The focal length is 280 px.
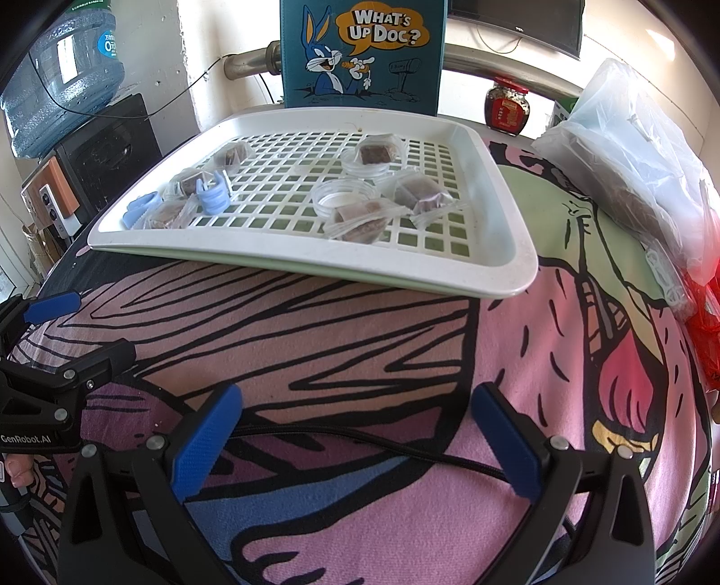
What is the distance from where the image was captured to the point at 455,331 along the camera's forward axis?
12.9cm

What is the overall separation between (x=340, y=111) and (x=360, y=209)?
217 mm

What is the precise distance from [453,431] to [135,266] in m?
0.234

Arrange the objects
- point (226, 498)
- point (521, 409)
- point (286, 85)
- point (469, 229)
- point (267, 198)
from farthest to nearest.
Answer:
point (286, 85)
point (267, 198)
point (469, 229)
point (521, 409)
point (226, 498)

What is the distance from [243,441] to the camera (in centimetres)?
9.7

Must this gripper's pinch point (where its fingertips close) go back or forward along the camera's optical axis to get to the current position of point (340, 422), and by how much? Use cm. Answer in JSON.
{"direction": "back", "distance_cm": 2.5}

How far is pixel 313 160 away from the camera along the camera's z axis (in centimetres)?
21.8

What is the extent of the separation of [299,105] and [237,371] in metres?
0.435

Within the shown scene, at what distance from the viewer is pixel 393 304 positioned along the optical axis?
139 millimetres

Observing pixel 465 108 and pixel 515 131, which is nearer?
pixel 515 131

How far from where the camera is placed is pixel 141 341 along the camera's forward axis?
0.406 ft

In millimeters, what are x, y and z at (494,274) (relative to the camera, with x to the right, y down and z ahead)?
(57, -12, 104)

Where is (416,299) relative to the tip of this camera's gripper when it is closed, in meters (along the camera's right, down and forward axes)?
(0.029, -0.039, 0.011)

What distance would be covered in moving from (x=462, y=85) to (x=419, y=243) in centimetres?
71.2

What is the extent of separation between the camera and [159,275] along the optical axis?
0.505 feet

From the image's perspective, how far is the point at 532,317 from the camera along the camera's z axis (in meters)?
0.132

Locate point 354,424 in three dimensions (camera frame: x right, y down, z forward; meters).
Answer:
(-0.001, 0.048, 0.104)

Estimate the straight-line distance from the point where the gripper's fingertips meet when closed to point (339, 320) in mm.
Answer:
30

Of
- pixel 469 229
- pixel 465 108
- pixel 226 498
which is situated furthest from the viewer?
pixel 465 108

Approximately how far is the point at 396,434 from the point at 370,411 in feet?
0.046

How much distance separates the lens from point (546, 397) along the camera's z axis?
4.11 inches

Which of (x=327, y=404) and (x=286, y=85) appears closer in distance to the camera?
(x=327, y=404)

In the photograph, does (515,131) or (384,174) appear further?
(515,131)

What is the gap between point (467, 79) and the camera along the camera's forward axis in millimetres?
515

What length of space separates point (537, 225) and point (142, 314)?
29.5 centimetres

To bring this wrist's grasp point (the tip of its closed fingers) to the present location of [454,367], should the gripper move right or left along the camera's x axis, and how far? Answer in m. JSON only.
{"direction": "right", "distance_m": 0.043}

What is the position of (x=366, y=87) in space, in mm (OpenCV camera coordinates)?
(15, -331, 329)
